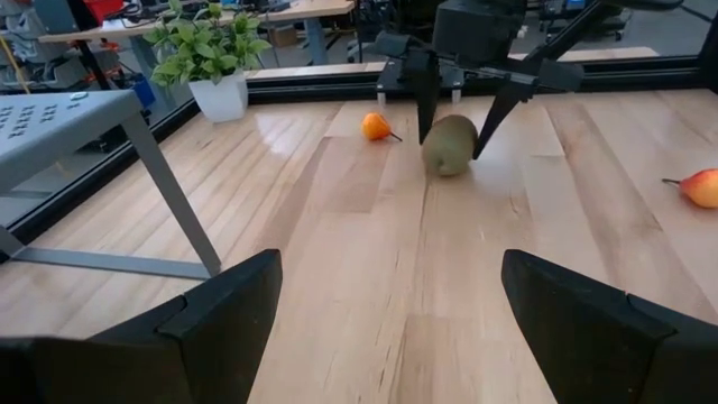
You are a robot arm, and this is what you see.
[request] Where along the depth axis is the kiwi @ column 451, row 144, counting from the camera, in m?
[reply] I'd estimate 0.353 metres.
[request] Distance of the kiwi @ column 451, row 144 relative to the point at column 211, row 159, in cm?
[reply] Looks like 30.2 centimetres.
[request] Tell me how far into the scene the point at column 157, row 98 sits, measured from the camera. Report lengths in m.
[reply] I'd say 2.788 metres.
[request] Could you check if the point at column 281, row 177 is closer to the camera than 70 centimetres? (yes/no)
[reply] Yes.
